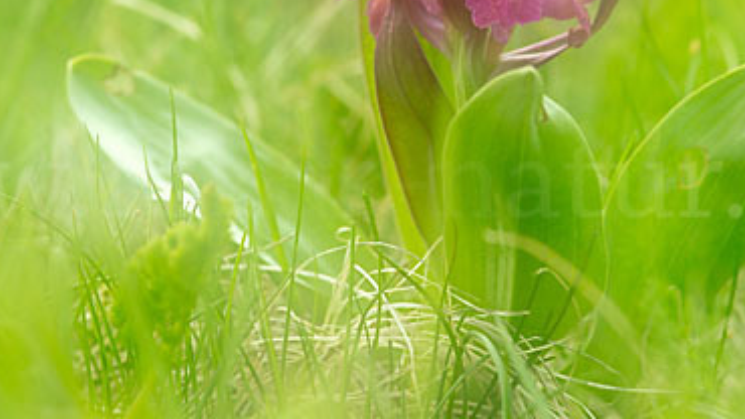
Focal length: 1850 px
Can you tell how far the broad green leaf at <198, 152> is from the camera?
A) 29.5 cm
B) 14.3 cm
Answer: A
